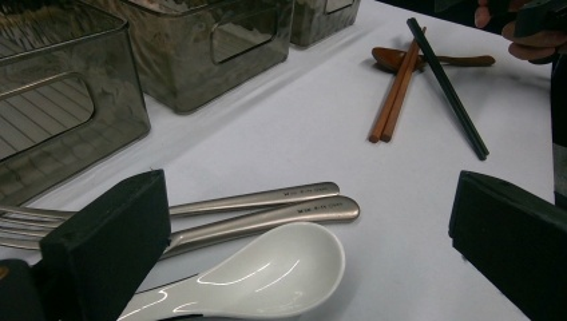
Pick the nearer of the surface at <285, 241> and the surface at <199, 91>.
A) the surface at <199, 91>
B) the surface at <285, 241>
B
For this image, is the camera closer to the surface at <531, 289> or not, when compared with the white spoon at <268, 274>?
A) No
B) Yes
B
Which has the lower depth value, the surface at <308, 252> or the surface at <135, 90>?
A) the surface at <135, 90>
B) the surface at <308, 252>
B
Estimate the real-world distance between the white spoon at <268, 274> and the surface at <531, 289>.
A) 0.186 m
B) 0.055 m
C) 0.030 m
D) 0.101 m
D
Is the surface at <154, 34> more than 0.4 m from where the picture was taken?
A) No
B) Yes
A
